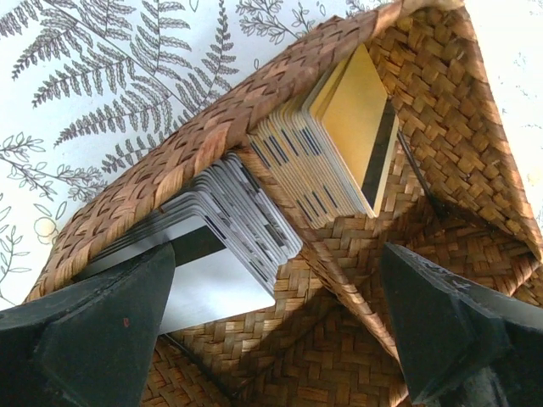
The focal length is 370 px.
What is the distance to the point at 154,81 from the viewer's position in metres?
0.174

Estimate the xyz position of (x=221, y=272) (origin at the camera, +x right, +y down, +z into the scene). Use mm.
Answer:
(-21, 29, 154)

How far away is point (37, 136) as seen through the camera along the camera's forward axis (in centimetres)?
16.4

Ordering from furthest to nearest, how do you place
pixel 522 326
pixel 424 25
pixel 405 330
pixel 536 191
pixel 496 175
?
pixel 536 191
pixel 496 175
pixel 424 25
pixel 405 330
pixel 522 326

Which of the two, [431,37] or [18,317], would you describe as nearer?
[18,317]

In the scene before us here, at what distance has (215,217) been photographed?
0.467 feet

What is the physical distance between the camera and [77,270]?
113 mm

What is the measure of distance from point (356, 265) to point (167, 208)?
14.6 centimetres

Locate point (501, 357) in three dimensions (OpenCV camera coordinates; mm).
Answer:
(43, 29, 66)

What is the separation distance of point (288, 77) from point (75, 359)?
99 millimetres

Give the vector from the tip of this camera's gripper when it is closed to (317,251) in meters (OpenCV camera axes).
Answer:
(0.018, 0.001, 0.011)

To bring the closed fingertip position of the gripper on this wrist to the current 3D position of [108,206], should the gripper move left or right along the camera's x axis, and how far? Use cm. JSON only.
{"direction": "left", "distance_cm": 6.4}

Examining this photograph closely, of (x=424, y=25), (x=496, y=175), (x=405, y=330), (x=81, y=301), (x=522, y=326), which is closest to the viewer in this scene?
(x=522, y=326)

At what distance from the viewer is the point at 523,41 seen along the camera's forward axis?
0.804 ft

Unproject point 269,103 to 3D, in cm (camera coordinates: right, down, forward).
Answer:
(-0.1, -3.1, 11.3)

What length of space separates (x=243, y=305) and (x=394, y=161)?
0.134m

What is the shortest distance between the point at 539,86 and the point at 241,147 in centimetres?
25.2

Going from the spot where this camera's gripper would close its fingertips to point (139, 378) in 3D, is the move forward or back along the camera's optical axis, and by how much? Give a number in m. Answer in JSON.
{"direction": "back", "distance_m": 0.036}

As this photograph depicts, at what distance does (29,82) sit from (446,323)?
182 mm

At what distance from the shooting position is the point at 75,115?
6.58 inches

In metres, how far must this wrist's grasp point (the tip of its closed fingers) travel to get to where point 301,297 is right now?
0.094

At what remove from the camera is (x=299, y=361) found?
0.226 meters

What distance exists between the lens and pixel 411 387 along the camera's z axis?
0.113 metres

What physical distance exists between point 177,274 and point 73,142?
3.08 inches

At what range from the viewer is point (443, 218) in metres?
0.247

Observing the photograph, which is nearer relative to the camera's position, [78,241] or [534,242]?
[78,241]

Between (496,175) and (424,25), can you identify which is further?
(496,175)
